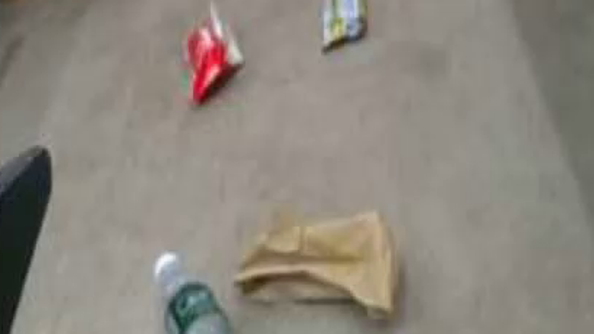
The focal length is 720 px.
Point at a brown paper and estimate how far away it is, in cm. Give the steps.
Location: (340, 259)
Endpoints: (255, 246), (398, 268)
Apparent span = √((398 − 255)² + (268 − 246)²) = 145 px
Physical span ≈ 15.9 cm
Distance from the camera = focal length × physical span / apparent span = 720 × 15.9 / 145 = 79.0 cm
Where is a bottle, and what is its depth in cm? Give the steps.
Location: (195, 324)
Endpoints: (169, 331), (221, 311)
Apparent span = √((221 − 169)² + (331 − 311)²) = 56 px
Physical span ≈ 5.5 cm
Distance from the camera = focal length × physical span / apparent span = 720 × 5.5 / 56 = 70.7 cm
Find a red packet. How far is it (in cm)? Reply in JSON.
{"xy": [209, 48], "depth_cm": 114.5}
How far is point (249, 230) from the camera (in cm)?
89.3
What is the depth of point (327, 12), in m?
1.192
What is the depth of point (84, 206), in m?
1.039
